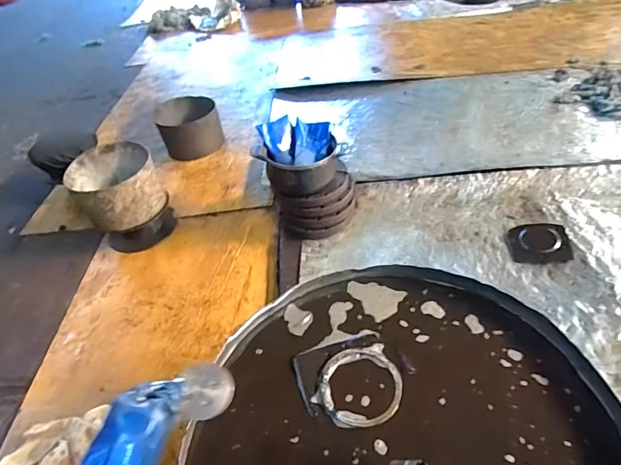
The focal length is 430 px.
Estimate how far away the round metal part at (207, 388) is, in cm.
53.8
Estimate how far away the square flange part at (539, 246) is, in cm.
128.8
